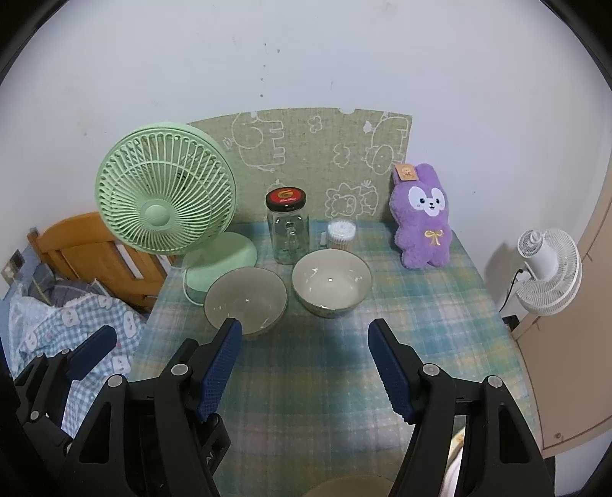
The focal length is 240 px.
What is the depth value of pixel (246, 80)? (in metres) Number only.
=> 0.34
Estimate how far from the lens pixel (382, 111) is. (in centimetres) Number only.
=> 38
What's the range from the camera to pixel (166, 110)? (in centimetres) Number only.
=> 36
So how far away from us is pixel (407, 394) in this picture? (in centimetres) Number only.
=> 7
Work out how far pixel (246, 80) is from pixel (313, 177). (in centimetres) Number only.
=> 25
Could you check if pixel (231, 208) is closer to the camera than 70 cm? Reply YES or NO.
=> YES.
